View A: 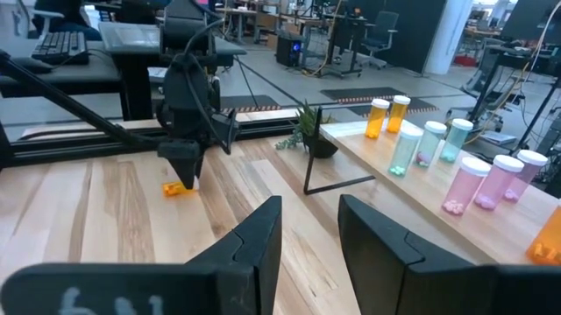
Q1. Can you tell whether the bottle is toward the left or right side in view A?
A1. right

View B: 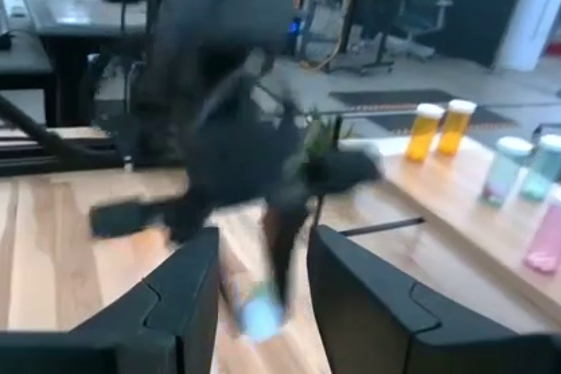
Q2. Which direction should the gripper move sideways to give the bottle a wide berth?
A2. left

